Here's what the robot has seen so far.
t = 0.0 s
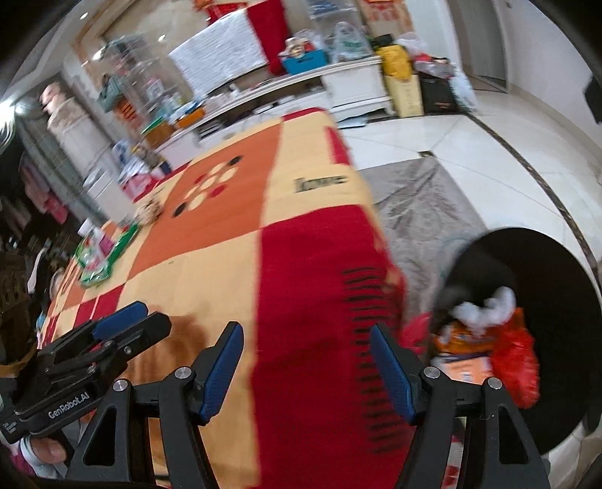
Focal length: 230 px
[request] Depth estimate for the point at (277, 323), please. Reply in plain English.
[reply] Somewhere near 17 cm.
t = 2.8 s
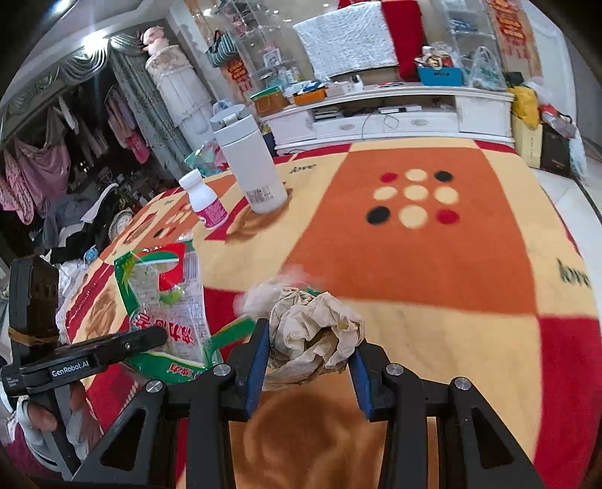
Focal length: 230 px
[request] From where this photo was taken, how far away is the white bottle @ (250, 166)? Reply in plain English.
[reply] Looks like 30 cm.
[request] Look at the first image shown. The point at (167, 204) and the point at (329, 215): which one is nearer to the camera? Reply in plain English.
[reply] The nearer one is the point at (329, 215).
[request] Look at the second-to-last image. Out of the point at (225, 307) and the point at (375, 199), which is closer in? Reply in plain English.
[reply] Pretty sure it's the point at (225, 307).
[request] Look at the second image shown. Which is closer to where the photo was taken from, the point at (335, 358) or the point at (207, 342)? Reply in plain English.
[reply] The closer one is the point at (335, 358).
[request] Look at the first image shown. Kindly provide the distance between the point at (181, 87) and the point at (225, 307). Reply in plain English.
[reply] Straight line: 234 cm.
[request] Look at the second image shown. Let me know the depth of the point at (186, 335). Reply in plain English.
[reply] It's about 16 cm away.
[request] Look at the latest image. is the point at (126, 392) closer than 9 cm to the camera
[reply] no
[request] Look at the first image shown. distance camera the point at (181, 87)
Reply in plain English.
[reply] It's 143 cm away.
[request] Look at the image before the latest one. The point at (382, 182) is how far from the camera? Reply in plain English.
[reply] The camera is 96 cm from the point at (382, 182).
